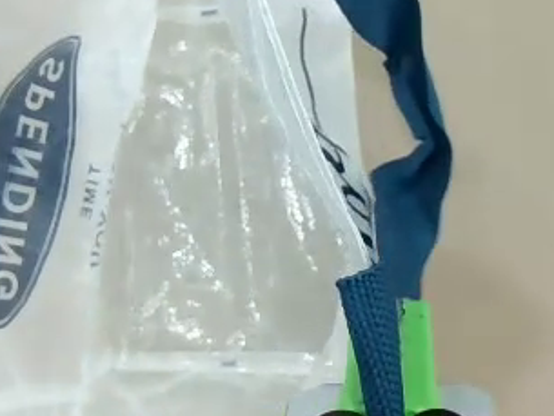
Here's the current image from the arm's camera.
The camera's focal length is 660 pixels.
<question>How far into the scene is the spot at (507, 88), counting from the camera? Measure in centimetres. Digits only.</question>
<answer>38.2</answer>
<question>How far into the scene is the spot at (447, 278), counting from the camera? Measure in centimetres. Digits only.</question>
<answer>38.3</answer>
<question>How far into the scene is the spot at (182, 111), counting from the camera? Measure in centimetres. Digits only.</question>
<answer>37.3</answer>
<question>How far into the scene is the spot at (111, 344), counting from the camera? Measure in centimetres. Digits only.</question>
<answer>37.4</answer>
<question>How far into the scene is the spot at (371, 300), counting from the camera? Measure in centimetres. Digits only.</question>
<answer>11.5</answer>
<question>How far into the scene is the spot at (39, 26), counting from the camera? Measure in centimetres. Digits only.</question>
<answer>28.7</answer>
